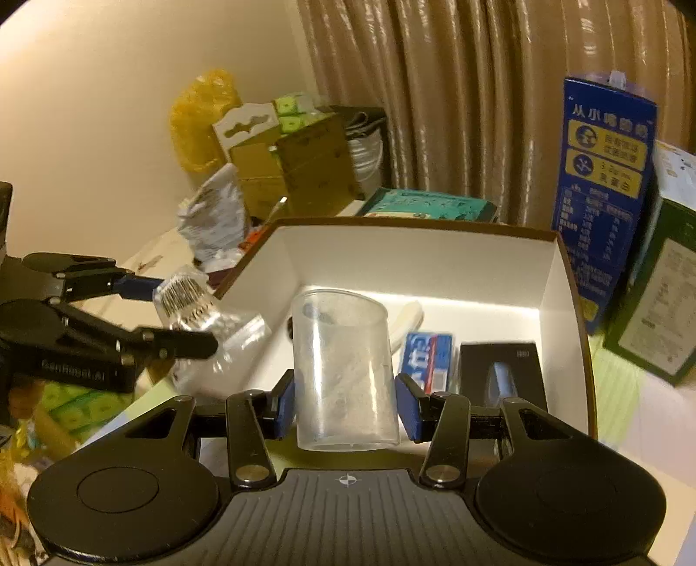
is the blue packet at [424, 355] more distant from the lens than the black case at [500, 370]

yes

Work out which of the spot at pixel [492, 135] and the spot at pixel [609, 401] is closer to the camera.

the spot at pixel [609, 401]

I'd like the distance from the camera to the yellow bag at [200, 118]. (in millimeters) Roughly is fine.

1097 millimeters

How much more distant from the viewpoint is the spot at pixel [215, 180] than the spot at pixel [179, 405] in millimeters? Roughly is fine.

856 millimeters

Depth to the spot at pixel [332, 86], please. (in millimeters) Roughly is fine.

1482 millimeters

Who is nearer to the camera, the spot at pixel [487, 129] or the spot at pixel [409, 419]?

the spot at pixel [409, 419]

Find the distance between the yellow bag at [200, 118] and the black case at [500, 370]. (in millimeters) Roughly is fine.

1386 millimeters

